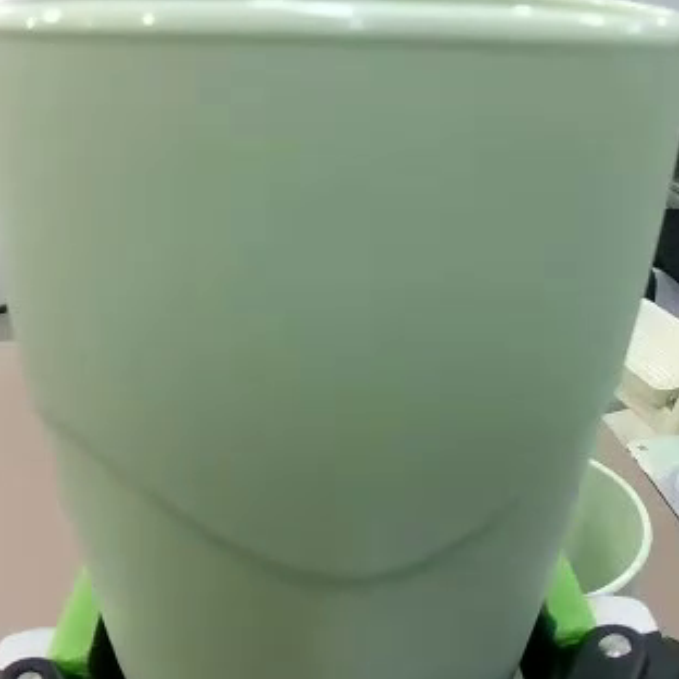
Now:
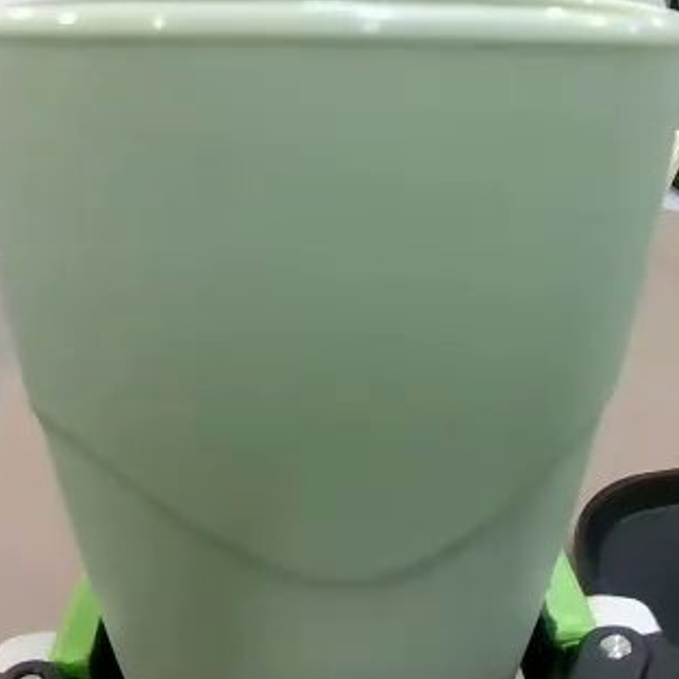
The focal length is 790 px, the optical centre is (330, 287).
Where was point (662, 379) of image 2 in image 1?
hidden
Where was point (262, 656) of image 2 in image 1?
moved
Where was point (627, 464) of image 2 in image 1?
hidden
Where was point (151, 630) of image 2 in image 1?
on the gripper
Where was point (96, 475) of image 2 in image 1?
on the gripper
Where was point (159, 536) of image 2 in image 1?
on the gripper
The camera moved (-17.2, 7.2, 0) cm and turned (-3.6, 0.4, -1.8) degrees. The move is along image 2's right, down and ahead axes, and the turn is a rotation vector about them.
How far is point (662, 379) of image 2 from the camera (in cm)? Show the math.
Same point in image 1: hidden, so can't triangulate
Depth by eye: about 46.3 cm
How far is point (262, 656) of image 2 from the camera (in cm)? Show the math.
Same point in image 1: it moved, so can't triangulate
Depth by eye: about 7.6 cm
